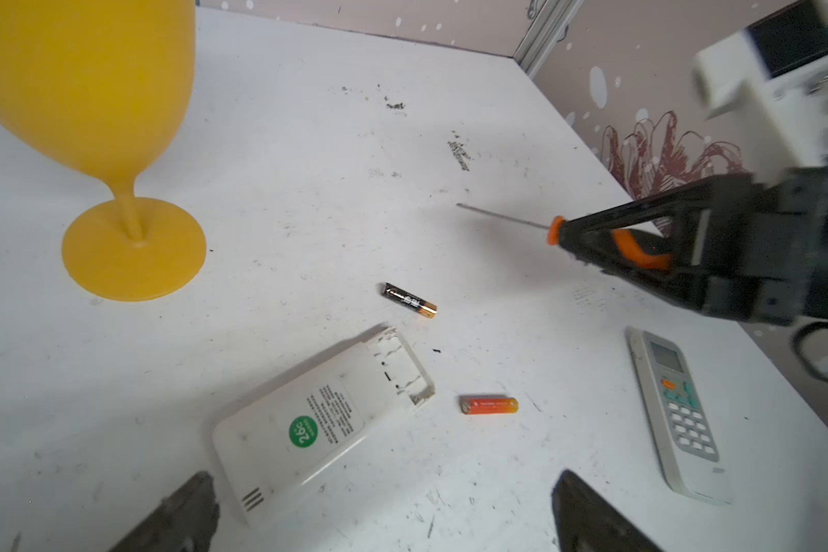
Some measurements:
Counting everything to the gripper's right as seen by the camera, is the white remote control one of the things counted? Format: JSON -> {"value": "yes"}
From the camera's viewpoint, would 'go left of the yellow goblet' be a good hint for finding the white remote control? Format: JSON -> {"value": "no"}
If one person said the yellow goblet is left of the black-and-gold battery near (416, 303) and another said the black-and-gold battery near (416, 303) is left of the yellow goblet, which claim would be wrong, the first claim or the second claim? Format: JSON -> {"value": "the second claim"}
If a depth map placed the white remote control at the distance where the yellow goblet really is, would the mapped distance for the white remote control be too high or too low? Format: JSON -> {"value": "too low"}
Is it true that the black-and-gold battery near (416, 303) is closer to the camera than the yellow goblet? Format: JSON -> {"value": "no"}
